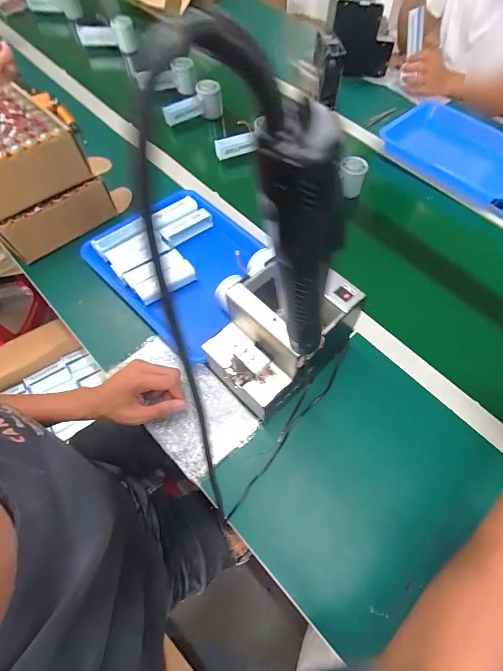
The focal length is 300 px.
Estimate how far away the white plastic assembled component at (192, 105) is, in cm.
75.9
